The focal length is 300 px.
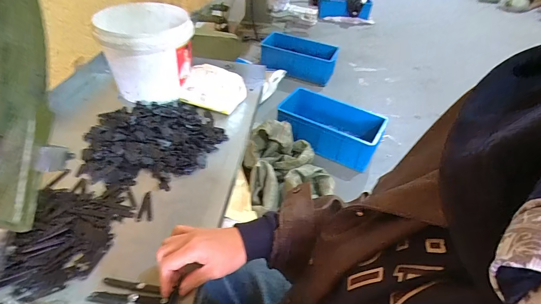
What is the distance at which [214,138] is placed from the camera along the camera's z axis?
22.44 inches

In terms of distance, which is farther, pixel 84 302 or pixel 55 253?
pixel 55 253

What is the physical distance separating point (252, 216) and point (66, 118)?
0.83m

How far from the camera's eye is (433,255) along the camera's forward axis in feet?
0.69

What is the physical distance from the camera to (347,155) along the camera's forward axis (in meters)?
1.69

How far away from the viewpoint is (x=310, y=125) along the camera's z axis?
1703mm

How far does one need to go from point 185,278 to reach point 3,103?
0.25 meters

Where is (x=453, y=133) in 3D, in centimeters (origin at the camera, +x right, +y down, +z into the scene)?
(12.8, -1.3, 21.0)

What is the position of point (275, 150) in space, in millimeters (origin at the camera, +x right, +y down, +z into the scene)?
(26, -9, 1544)

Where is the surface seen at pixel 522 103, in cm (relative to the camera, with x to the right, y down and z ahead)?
(17.1, -3.3, 20.4)

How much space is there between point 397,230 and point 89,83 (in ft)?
2.34

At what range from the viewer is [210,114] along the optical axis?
0.63 m

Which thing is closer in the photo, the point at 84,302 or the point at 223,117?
the point at 84,302

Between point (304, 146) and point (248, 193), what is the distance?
41.1 cm

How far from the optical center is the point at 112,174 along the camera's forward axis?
483 mm

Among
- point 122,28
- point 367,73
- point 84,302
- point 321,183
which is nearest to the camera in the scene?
point 84,302

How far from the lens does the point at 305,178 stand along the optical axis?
1.42m

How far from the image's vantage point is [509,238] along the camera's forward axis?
128 millimetres

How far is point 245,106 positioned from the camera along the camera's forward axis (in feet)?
2.20

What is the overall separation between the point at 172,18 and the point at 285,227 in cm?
54.6

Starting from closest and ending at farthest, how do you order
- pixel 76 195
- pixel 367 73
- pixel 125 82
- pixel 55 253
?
pixel 55 253 → pixel 76 195 → pixel 125 82 → pixel 367 73

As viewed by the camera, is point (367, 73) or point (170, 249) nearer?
point (170, 249)

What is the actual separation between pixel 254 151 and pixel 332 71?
4.161 ft
